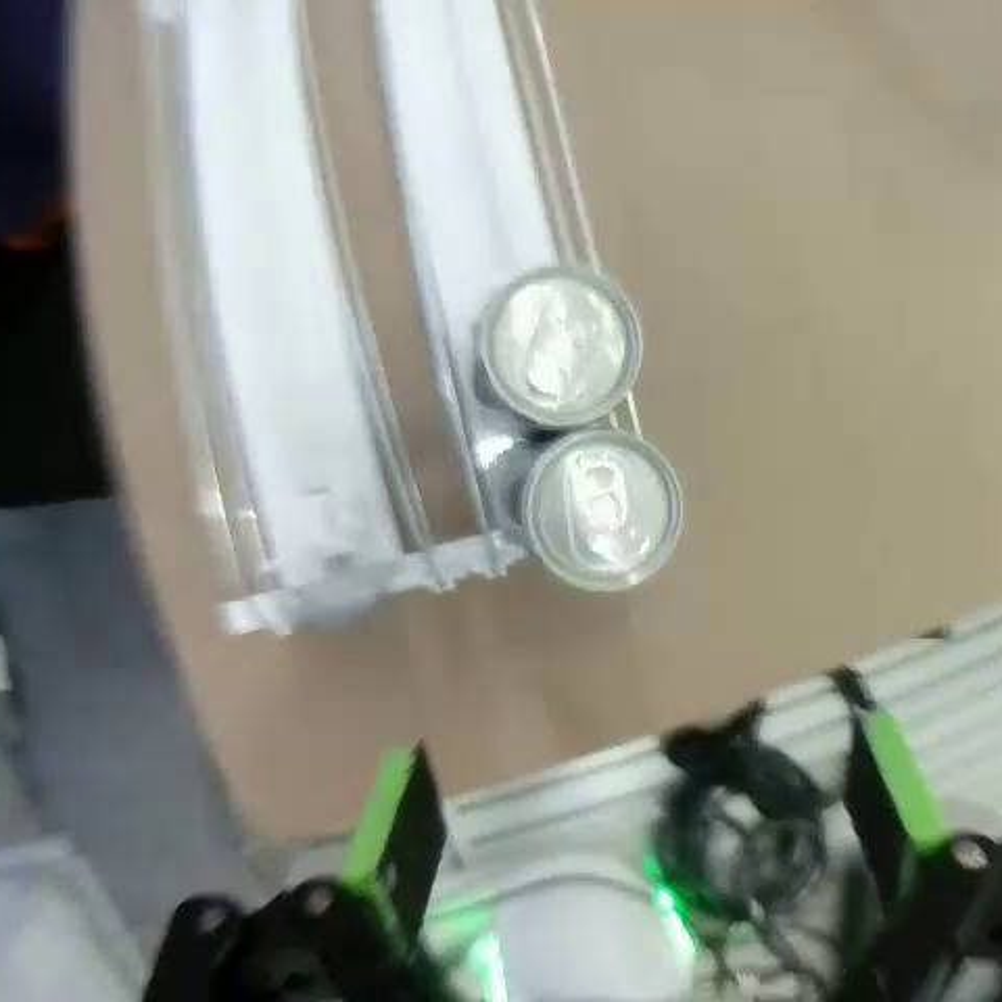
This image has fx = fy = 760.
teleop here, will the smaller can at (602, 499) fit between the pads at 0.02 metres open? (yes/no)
no
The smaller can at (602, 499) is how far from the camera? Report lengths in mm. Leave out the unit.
257
